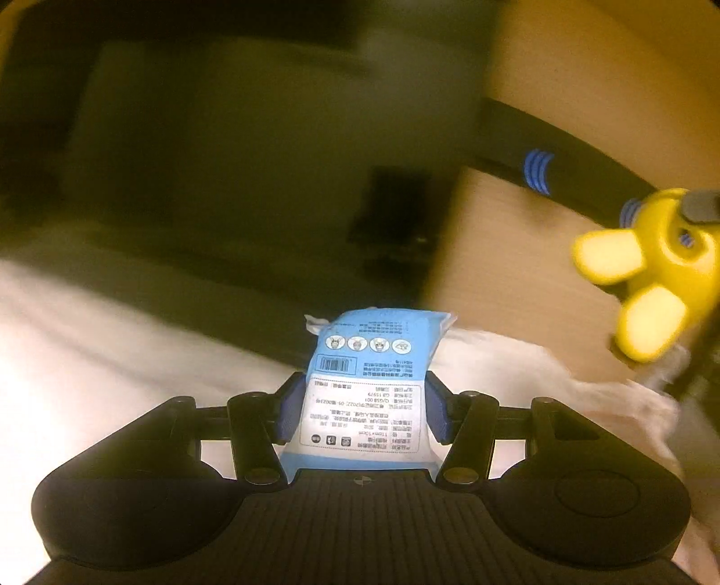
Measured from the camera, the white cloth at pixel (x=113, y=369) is 26.4 centimeters away.
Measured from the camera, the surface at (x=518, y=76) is 30.9 centimeters away.
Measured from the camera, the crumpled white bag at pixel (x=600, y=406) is 39.4 centimeters away.
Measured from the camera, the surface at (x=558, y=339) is 43.7 centimeters away.
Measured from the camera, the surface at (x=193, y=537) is 3.8 centimeters away.
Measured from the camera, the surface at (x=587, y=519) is 3.8 centimeters away.
